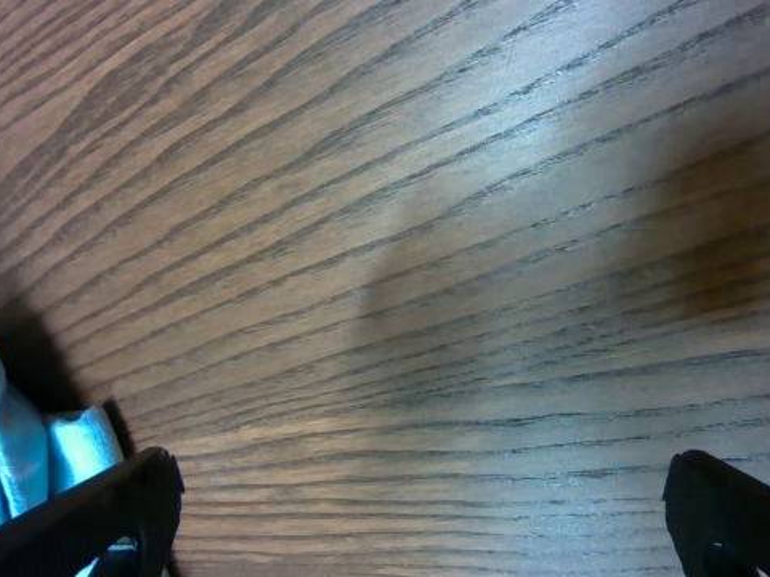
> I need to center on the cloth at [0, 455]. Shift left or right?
left
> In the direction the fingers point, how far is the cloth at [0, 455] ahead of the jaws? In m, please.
0.064 metres
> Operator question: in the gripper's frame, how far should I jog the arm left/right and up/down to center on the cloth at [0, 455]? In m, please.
0.145 metres left, 0.056 metres down
